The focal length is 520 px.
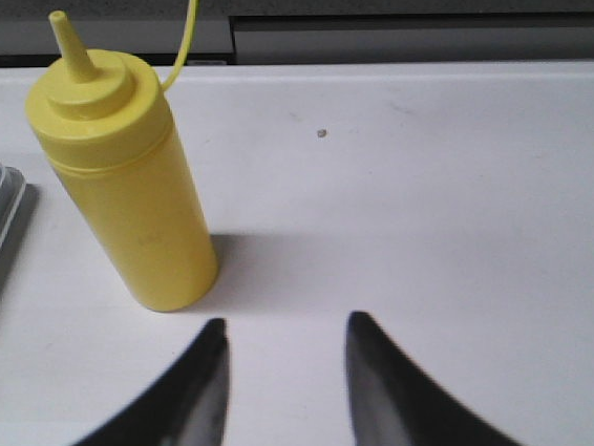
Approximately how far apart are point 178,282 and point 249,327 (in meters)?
0.055

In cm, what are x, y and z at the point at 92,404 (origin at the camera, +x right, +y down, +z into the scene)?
(-12.2, 10.8, 31.1)

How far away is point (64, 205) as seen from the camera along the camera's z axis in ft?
1.315

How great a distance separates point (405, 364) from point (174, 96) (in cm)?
42.8

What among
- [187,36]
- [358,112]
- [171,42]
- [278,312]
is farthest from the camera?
[171,42]

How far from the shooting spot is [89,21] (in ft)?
1.536

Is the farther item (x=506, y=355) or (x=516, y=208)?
(x=516, y=208)

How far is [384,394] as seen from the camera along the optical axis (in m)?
0.082

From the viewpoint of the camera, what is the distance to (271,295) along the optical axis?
0.351m

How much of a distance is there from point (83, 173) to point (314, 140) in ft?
0.791

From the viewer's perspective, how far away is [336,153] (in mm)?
427

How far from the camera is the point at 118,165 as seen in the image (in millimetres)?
228

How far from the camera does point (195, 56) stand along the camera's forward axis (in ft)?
1.651

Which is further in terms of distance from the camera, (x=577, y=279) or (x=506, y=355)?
(x=577, y=279)

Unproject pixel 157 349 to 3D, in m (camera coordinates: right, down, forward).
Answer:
(-0.088, 0.081, 0.330)

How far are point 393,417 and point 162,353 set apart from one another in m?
0.276

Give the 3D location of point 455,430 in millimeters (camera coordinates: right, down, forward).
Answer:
(22, 28, 72)

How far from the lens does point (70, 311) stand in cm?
34.7

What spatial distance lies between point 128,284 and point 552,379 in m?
0.264

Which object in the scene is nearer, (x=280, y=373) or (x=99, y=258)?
(x=280, y=373)

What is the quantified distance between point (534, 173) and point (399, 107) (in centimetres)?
12.4

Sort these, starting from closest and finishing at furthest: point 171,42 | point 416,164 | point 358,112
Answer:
1. point 416,164
2. point 358,112
3. point 171,42

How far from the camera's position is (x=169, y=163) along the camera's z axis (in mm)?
249
